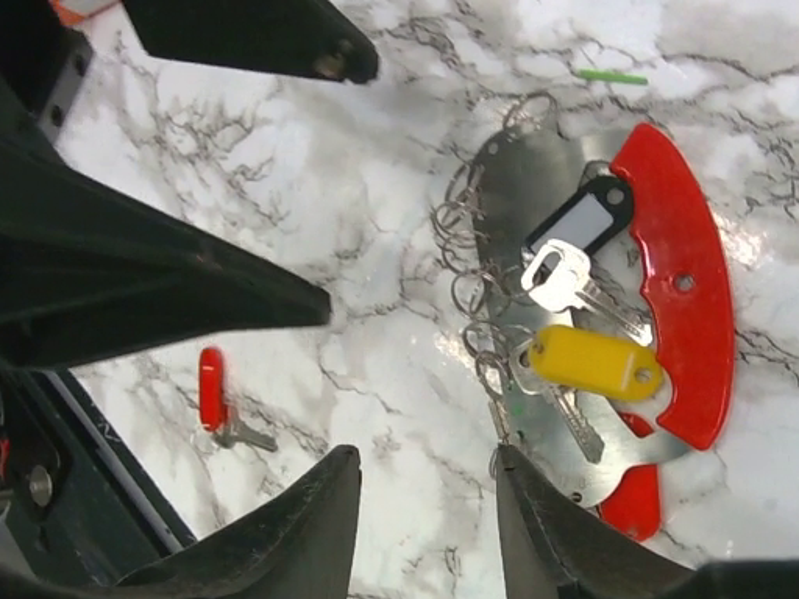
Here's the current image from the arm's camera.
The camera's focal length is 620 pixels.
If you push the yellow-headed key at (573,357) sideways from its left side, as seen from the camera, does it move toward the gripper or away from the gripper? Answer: away from the gripper
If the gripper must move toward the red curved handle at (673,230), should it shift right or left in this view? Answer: right
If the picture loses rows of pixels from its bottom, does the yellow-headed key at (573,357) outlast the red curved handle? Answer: no
